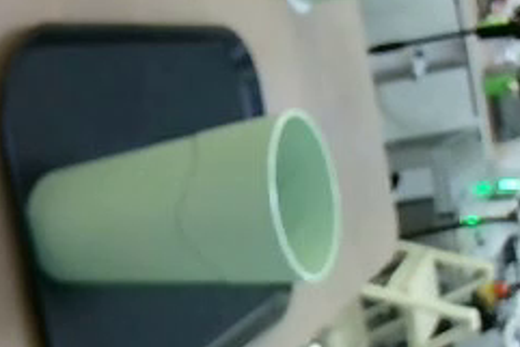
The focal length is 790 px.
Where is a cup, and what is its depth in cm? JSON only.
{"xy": [236, 201], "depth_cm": 36.3}
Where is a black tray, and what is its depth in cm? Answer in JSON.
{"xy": [91, 93], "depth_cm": 50.7}
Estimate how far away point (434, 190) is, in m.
2.616
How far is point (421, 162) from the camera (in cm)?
268.3
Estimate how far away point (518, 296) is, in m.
2.655
